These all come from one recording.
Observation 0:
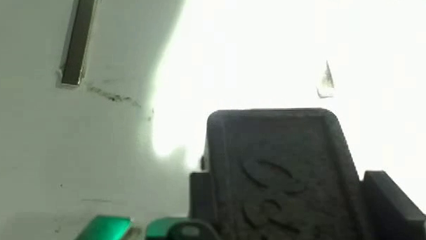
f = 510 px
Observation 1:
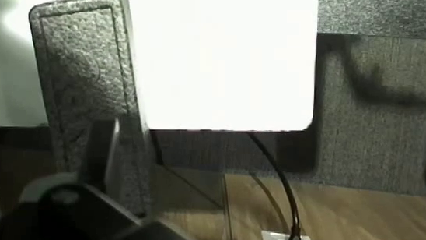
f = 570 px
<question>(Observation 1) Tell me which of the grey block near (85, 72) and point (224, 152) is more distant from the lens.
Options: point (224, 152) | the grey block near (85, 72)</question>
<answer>point (224, 152)</answer>
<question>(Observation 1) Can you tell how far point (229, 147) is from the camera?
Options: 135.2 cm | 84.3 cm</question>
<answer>135.2 cm</answer>
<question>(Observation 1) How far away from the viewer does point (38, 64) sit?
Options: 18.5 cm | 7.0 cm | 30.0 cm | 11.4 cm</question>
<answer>30.0 cm</answer>
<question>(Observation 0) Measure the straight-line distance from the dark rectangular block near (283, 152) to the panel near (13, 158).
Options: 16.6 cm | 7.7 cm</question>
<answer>16.6 cm</answer>
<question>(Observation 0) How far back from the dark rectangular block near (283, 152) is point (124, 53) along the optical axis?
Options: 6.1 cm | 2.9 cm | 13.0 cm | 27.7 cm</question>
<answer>13.0 cm</answer>
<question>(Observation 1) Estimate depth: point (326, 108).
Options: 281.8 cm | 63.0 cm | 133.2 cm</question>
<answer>133.2 cm</answer>
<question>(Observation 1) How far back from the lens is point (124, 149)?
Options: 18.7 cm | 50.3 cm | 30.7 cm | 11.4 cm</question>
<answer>30.7 cm</answer>
